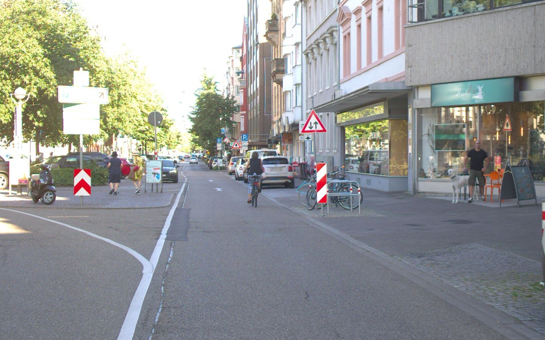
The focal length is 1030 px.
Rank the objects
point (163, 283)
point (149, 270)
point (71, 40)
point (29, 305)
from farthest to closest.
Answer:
point (71, 40) > point (149, 270) > point (163, 283) > point (29, 305)

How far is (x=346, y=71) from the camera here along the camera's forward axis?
54494mm

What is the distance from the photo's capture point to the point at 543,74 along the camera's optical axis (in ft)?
95.8

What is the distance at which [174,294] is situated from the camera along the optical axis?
35.6ft

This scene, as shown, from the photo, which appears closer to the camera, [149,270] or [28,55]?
[149,270]

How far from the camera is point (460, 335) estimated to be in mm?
8566

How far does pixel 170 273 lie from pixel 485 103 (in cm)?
2062

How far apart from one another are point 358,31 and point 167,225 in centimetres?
2957

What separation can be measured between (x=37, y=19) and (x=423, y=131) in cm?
2571

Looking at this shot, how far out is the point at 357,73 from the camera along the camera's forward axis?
49.7 m

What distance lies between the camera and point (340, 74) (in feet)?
183

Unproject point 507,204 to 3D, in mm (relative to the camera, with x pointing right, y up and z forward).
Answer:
(6009, -880, 26340)

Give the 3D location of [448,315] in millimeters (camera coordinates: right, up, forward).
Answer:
(1668, -1371, 9740)

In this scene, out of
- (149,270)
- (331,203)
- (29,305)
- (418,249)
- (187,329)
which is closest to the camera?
(187,329)

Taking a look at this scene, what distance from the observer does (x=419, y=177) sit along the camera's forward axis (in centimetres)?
3495

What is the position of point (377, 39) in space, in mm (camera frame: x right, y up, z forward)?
(4481, 5536, 43931)

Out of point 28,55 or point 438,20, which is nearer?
point 438,20

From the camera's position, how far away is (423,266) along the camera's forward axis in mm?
13730

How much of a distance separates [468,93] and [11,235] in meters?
17.1

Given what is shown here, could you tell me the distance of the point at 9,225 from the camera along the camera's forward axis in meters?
21.2

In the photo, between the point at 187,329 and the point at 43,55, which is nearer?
the point at 187,329

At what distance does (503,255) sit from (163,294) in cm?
624

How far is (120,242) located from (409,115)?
2309 cm
